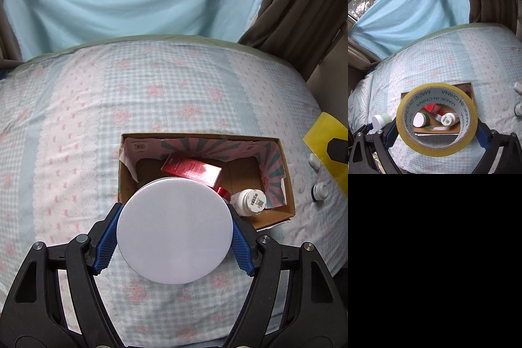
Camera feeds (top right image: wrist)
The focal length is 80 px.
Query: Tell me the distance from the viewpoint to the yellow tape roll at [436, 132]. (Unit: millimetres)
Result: 255 millimetres.
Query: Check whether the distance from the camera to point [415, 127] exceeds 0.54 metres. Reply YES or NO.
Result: NO.
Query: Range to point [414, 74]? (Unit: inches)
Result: 19.6 inches.
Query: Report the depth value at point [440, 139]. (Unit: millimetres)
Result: 321 millimetres.
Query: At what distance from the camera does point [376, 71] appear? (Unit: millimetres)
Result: 767 millimetres.
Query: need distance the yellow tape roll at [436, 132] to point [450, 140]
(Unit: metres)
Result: 0.112 metres.
